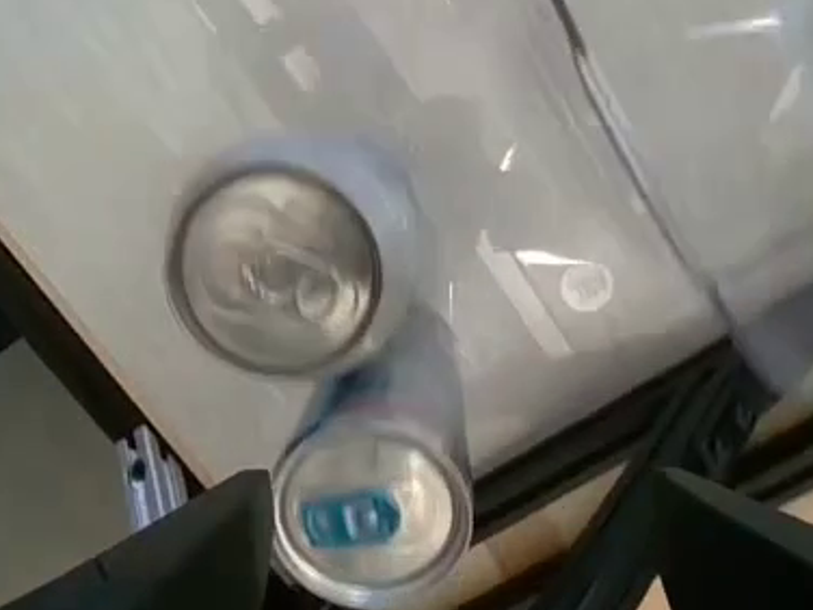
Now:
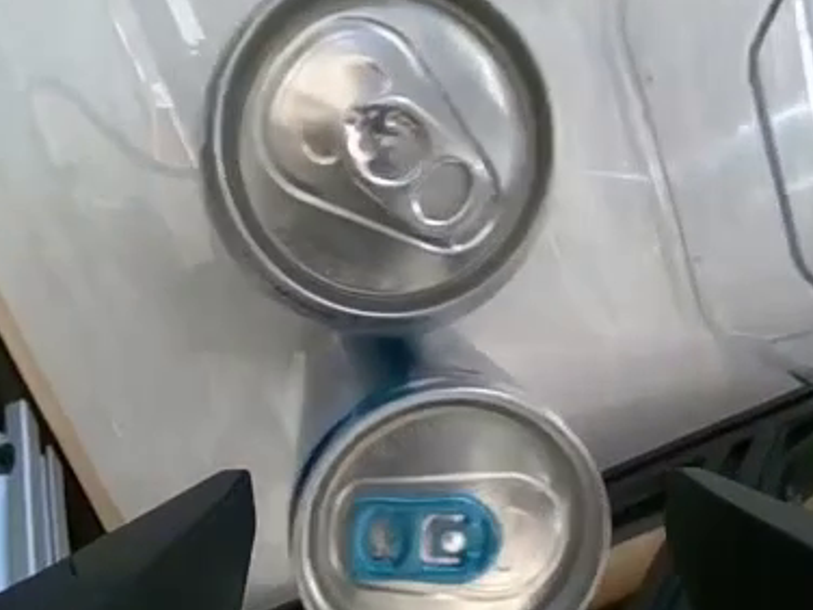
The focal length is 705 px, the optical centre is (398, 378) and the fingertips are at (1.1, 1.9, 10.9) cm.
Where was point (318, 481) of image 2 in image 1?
[279, 494]
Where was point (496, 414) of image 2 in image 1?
[385, 442]
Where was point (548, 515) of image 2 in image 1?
[433, 500]
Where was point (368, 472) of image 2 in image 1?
[308, 486]
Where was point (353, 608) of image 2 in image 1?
[322, 562]
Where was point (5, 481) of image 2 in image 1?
[142, 486]
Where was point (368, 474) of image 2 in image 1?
[308, 487]
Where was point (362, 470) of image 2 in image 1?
[303, 485]
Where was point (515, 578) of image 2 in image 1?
[421, 542]
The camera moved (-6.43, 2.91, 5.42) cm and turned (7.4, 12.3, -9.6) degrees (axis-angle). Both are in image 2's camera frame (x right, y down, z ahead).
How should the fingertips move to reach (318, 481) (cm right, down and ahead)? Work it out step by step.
Match in image 1: (279, 494)
Lens distortion: small
Corrected for the turn = (279, 494) rotated by (-7.4, -12.3, 9.6) degrees = (81, 564)
Parallax in x = 81 - 318 = -237 px
Pixels from centre = 81 - 398 = -317 px
Depth = (focal length · move right - pixels from centre · move ahead) / parallax = (705 · (-6.43) - (-317) · 5.42) / (-237) = (-4533.15 - (-1718.14)) / (-237) = -2815.01 / (-237) = 11.9 cm
Right of the camera = (x - centre x) · depth / focal length = (318 - 398) · 11.9 / 705 = -1.4 cm
Down from the camera = (y - centre y) · depth / focal length = (481 - 378) · 11.9 / 705 = 1.7 cm
Offset = (right, down, depth) - fingertips = (-1.4, 1.7, 11.9) - (1.1, 1.9, 10.9) = (-2.5, -0.2, 1.0) cm
If I closed now, would that point be between the fingertips? maybe
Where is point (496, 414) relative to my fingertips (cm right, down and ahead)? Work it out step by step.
Match in image 1: (385, 442)
Lens distortion: small
Corrected for the turn = (385, 442) rotated by (-7.4, -12.3, 9.6) degrees = (210, 522)
Parallax in x = 210 - 496 = -286 px
Pixels from centre = 210 - 398 = -188 px
Depth = (focal length · move right - pixels from centre · move ahead) / parallax = (705 · (-6.43) - (-188) · 5.42) / (-286) = (-4533.15 - (-1018.96)) / (-286) = -3514.19 / (-286) = 12.3 cm
Right of the camera = (x - centre x) · depth / focal length = (496 - 398) · 12.3 / 705 = 1.7 cm
Down from the camera = (y - centre y) · depth / focal length = (414 - 378) · 12.3 / 705 = 0.6 cm
Offset = (right, down, depth) - fingertips = (1.7, 0.6, 12.3) - (1.1, 1.9, 10.9) = (0.6, -1.3, 1.4) cm
If I closed now, would that point be between the fingertips? no
